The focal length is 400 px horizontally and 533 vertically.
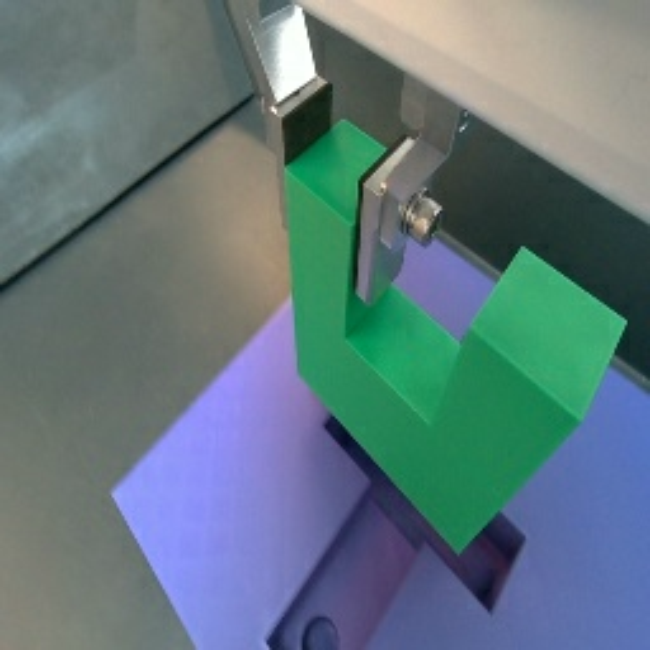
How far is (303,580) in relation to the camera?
0.613 feet

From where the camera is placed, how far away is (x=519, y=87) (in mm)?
65

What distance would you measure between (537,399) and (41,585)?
11.24 inches

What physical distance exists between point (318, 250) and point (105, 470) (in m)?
0.22

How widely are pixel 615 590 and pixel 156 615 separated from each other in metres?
0.24

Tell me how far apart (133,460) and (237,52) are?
0.36 m

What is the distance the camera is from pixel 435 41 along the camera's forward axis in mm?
72

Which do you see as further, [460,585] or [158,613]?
[158,613]

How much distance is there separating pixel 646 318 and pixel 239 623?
0.977 ft

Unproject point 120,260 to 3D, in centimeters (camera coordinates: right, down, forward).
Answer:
(-18.0, -4.4, 35.9)

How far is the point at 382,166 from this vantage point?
11.4 cm

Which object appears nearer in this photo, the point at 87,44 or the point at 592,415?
the point at 592,415

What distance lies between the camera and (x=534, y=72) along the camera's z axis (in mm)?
63

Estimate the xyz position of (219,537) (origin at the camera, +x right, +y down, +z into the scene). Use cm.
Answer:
(-4.9, 8.0, 19.7)

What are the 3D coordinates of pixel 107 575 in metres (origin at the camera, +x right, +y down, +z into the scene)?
(-0.129, 0.116, 0.241)

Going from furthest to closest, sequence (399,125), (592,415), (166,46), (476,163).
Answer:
1. (166,46)
2. (399,125)
3. (476,163)
4. (592,415)

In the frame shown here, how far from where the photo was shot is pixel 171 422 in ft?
0.94

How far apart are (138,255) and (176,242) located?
3.5cm

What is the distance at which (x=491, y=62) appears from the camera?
2.63 inches

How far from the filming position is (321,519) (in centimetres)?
19.9

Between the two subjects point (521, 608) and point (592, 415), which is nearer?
point (521, 608)

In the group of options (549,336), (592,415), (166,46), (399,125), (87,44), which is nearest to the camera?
(549,336)

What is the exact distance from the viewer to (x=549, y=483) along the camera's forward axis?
0.20 metres
